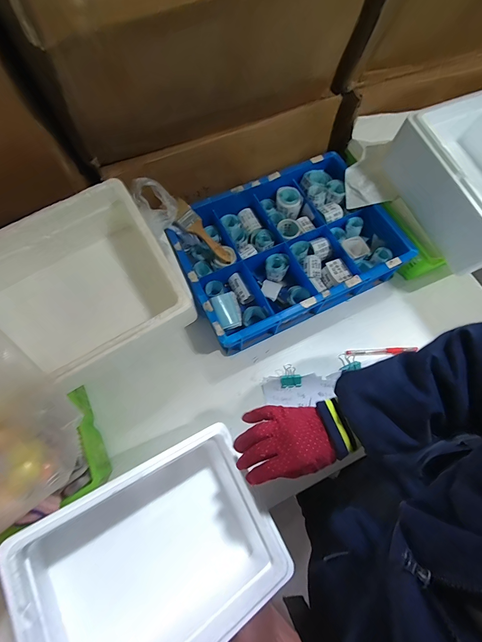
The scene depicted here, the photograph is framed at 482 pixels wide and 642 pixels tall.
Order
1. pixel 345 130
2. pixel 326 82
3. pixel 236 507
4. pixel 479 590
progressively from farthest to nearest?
1. pixel 345 130
2. pixel 326 82
3. pixel 236 507
4. pixel 479 590

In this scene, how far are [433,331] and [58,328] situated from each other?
71.3cm

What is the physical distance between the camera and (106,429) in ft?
1.876

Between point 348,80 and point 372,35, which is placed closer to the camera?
point 372,35

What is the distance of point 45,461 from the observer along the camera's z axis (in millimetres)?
399

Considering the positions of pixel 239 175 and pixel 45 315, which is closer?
pixel 45 315

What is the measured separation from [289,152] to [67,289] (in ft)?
1.746

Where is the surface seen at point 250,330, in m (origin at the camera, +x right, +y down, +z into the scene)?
(0.018, 0.017, 0.547)

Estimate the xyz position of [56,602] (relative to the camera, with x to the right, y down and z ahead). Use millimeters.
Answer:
(-244, 373, 399)

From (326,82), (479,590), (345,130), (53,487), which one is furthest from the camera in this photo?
(345,130)

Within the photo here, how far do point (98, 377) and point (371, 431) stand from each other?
1.659 ft

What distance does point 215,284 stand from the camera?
66.9cm

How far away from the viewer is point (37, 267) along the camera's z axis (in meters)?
0.462

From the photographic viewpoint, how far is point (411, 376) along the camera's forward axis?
0.350 metres

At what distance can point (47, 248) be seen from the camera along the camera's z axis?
0.468 m

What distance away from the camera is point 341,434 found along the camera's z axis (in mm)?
364

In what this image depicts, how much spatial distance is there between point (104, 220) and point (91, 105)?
0.560ft

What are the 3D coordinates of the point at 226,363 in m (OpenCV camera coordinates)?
(-0.031, 0.088, 0.622)

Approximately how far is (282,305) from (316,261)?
11.9 centimetres

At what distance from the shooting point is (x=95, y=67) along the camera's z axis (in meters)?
0.339

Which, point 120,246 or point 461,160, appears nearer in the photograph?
point 120,246

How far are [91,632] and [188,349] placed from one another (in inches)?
17.07

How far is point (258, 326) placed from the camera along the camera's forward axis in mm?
548
